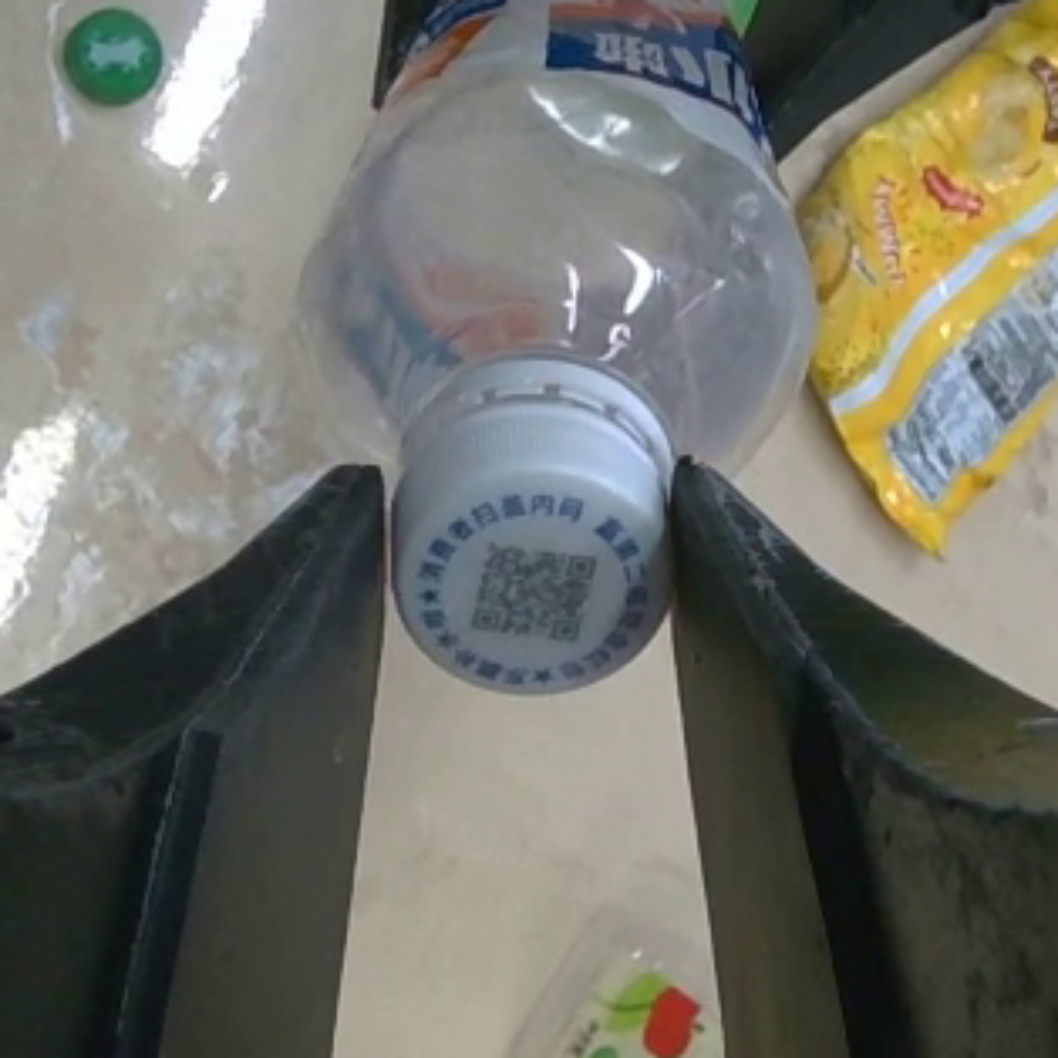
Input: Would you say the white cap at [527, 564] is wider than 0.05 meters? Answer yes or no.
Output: no
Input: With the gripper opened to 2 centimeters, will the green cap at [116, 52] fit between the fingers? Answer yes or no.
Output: no
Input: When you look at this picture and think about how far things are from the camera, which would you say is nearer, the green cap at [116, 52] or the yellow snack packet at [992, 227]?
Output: green cap
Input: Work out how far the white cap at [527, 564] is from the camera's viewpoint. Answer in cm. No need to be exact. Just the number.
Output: 13
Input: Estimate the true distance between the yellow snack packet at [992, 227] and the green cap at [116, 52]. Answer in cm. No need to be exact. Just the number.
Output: 39
